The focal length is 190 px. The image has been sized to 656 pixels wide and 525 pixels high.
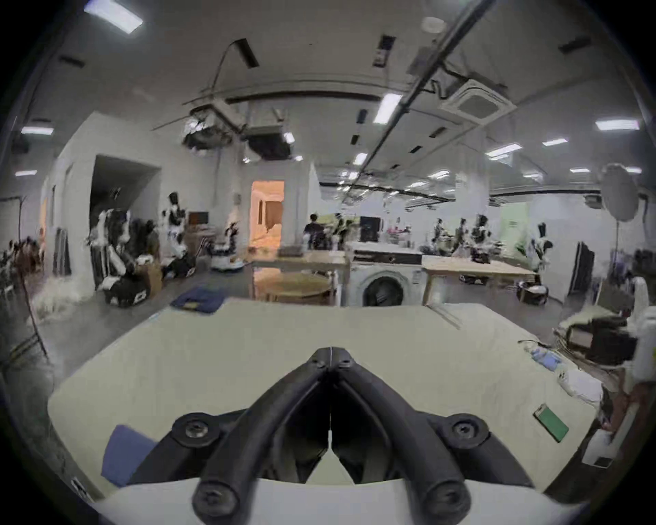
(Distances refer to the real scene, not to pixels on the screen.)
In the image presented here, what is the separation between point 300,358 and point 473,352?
684mm

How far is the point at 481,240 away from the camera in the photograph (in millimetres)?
3445

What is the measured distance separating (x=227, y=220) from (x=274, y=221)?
1.57 m

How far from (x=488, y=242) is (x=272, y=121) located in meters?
8.16

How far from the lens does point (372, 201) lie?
7.48 metres

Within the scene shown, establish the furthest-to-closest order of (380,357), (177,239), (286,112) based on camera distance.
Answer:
(286,112), (177,239), (380,357)

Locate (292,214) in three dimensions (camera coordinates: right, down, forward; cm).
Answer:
(-115.7, -158.5, 614.8)

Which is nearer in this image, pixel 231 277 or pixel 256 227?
pixel 231 277

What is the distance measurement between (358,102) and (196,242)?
20.751 ft

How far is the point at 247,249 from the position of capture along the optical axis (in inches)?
71.41

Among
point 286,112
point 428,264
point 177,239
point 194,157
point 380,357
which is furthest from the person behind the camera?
point 286,112

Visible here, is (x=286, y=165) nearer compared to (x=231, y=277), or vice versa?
(x=231, y=277)

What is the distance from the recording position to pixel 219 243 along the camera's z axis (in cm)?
344.8

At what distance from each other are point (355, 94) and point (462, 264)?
11.734 feet

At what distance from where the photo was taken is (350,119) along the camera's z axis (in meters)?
6.08

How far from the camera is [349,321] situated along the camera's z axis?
0.91 metres

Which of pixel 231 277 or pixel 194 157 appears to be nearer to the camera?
pixel 231 277

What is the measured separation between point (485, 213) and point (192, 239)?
8.65 metres

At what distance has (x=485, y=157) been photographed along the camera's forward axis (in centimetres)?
470.6

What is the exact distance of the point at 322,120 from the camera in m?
6.23

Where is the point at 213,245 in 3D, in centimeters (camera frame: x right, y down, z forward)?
(-227.0, -35.5, 343.2)

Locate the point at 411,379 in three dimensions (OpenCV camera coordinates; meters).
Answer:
(0.262, 0.364, 0.505)

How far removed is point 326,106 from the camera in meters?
5.28
